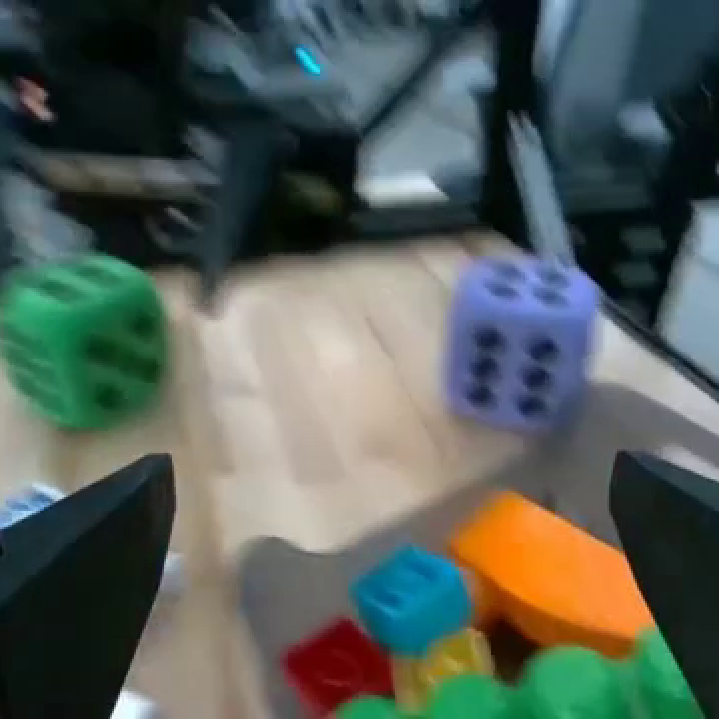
Which side of the red block at pixel (338, 662) is the inner side, facing the green die at pixel (80, 322), in the image, right or left?
(A) left
(B) right
Answer: A
Plotting raw top-origin pixel (x, y) centers on a standard y-up chart, which point sits nearer the chart's bottom, the orange block at pixel (556, 576) or the green block at pixel (568, 686)?
(A) the green block
(B) the orange block
Answer: B
Is the green block at pixel (568, 686) most distant from the left or right edge of the photo?
(A) right
(B) left
Answer: B
If the robot visits the green die at pixel (80, 322) first and then the red block at pixel (338, 662), which way does it travel between them, right or left?
(A) right
(B) left
Answer: A
After rotating the image 360 degrees, does the blue block at pixel (414, 602) appear to the left of the orange block at pixel (556, 576)?
(A) no
(B) yes
Answer: B
To close the gap between the green block at pixel (568, 686) and the blue block at pixel (414, 602) by moving only the green block at pixel (568, 686), which way should the arm slide it in the image, right or left?
(A) right
(B) left
Answer: B
